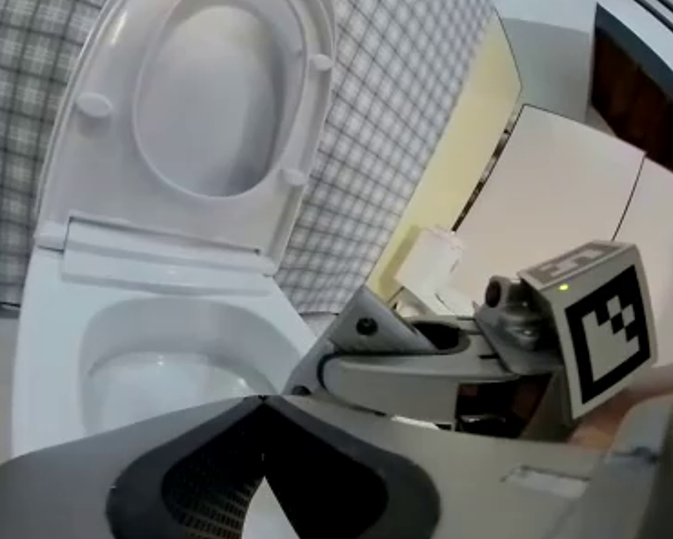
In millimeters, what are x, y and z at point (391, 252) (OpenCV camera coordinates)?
(280, -85, 1432)

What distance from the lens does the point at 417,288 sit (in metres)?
1.34

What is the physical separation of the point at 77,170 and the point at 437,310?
1.35 meters

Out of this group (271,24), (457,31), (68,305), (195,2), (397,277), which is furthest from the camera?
(397,277)

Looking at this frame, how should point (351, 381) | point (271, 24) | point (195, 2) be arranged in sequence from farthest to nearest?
point (271, 24) > point (195, 2) > point (351, 381)

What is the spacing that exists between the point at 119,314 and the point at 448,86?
1349 millimetres

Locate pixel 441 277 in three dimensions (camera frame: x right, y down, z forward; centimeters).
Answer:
(50.1, 4.1, 135.7)

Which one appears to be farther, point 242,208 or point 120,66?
point 242,208

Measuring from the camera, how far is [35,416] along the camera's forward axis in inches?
3.93

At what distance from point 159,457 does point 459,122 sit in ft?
5.01

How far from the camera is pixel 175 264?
1.064 feet

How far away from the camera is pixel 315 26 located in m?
0.34

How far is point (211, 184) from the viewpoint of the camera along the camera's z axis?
38.4 centimetres

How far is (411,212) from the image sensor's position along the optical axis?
4.432 feet

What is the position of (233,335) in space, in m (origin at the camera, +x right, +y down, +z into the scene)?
(-0.147, 0.101, 0.381)

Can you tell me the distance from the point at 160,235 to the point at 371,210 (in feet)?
3.00

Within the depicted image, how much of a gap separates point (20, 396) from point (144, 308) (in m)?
0.18

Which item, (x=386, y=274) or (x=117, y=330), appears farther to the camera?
(x=386, y=274)

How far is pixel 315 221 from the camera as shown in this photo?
3.086 feet

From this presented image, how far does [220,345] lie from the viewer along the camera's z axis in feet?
1.27

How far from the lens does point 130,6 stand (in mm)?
163

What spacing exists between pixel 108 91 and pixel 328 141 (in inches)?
26.04

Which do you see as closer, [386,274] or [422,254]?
[422,254]
